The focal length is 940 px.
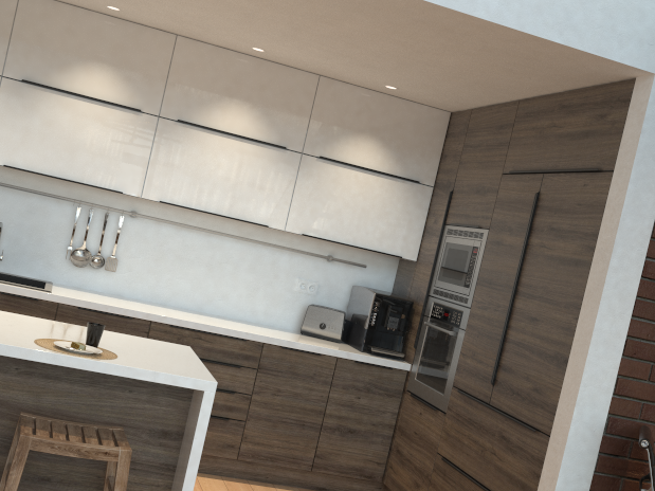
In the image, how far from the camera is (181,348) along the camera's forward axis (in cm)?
406

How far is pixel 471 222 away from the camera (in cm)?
519

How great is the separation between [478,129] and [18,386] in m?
3.02

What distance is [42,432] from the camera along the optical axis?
317 cm

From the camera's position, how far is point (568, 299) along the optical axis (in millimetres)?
4052

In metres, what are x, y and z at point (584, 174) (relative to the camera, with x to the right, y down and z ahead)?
(1.14, -0.31, 4.16)

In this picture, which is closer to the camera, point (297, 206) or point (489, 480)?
point (489, 480)

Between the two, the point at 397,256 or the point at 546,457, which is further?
the point at 397,256

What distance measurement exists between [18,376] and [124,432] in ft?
1.46

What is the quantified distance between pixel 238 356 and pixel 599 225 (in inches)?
87.8

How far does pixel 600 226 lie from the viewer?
3949 millimetres

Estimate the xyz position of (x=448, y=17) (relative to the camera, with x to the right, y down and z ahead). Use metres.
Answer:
(0.47, -0.89, 3.70)

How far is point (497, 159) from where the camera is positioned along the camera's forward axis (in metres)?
5.05

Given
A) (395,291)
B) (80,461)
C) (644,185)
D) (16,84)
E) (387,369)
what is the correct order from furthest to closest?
(395,291)
(387,369)
(16,84)
(644,185)
(80,461)

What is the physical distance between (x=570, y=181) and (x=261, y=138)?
6.46 ft

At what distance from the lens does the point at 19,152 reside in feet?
16.9

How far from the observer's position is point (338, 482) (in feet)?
18.2

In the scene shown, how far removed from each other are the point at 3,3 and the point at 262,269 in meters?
2.12

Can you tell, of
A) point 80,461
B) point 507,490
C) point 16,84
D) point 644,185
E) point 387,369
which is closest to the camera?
point 80,461

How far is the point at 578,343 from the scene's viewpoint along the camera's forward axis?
3904 mm

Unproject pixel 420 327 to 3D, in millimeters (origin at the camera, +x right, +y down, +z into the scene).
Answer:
(551, 485, 5534)

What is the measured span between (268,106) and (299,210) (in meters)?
0.63

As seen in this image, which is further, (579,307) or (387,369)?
(387,369)
